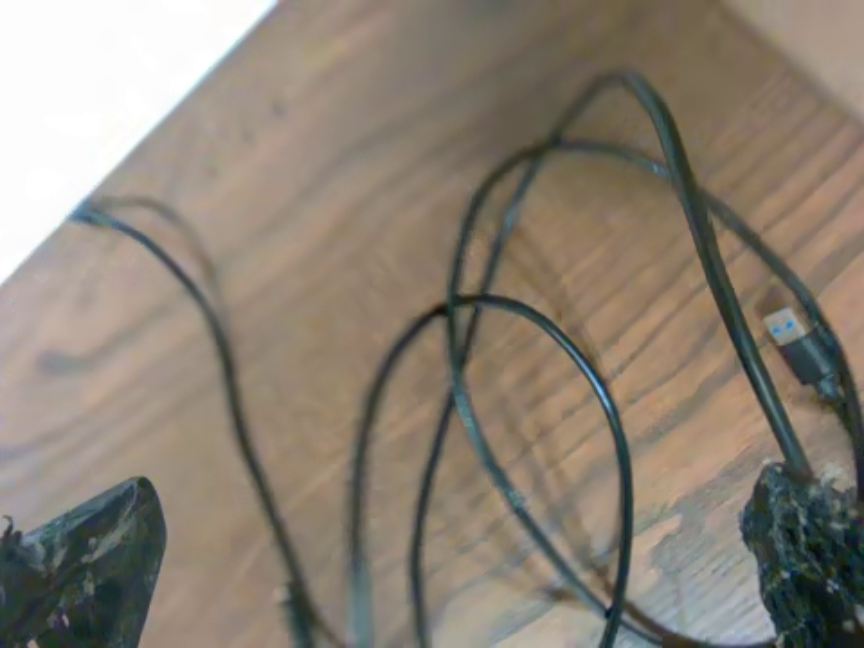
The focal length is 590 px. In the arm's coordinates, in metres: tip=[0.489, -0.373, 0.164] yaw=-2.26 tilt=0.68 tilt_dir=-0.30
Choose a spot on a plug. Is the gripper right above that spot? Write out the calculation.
Plug: pixel (798, 342)
Spot straight below the gripper: (552, 474)
Error right in the picture ~ 0.097 m
Error up in the picture ~ 0.052 m
Picture right, in the arm's axes = (cos(yaw), sin(yaw)) = (cos(-2.26), sin(-2.26)) = (-0.636, -0.772)
Picture up, in the arm's axes = (-sin(yaw), cos(yaw)) = (0.772, -0.636)
Move = error right * picture right + error up * picture up = 0.097 * (-0.636, -0.772) + 0.052 * (0.772, -0.636) = (-0.022, -0.108) m
Goal = tip + move = (0.489, -0.373) + (-0.022, -0.108) = (0.467, -0.481) m
Length of the move = sqrt((-0.022)**2 + (-0.108)**2) = 0.110 m
Lined up (within 0.02 m)? 0.110 >= 0.02, so no
